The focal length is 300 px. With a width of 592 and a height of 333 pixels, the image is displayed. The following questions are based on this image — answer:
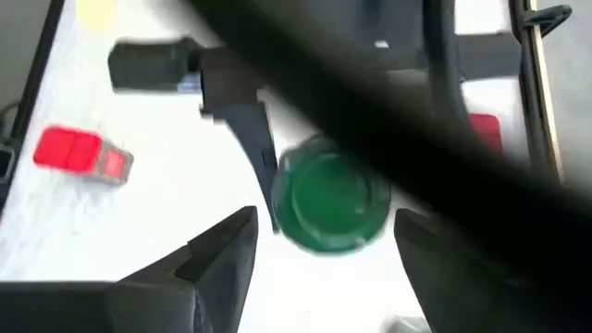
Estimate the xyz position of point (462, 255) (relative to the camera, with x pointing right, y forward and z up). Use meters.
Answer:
(0.039, 0.070, -0.021)

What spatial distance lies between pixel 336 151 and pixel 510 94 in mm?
493

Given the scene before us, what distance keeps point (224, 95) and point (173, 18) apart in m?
0.450

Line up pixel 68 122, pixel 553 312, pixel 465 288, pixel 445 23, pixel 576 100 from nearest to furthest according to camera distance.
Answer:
pixel 553 312
pixel 465 288
pixel 445 23
pixel 68 122
pixel 576 100

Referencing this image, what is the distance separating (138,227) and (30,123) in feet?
0.759

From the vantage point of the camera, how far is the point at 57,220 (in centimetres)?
39.5

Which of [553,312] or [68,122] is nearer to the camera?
[553,312]

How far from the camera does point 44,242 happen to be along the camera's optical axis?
387 millimetres

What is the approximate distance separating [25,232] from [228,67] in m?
0.438

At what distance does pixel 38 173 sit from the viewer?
41.2cm

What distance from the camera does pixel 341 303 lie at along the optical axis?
0.378 m

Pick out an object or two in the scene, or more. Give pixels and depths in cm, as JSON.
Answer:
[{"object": "green lid", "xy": [329, 200], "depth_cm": 11.2}]

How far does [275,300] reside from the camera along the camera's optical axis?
377 mm

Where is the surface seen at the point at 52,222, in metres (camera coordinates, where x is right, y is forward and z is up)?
(-0.331, 0.394, -0.072)

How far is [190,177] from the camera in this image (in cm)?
41.6

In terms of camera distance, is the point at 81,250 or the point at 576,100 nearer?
the point at 81,250

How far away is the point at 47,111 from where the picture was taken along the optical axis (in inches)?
17.22

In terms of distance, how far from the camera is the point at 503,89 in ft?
1.545
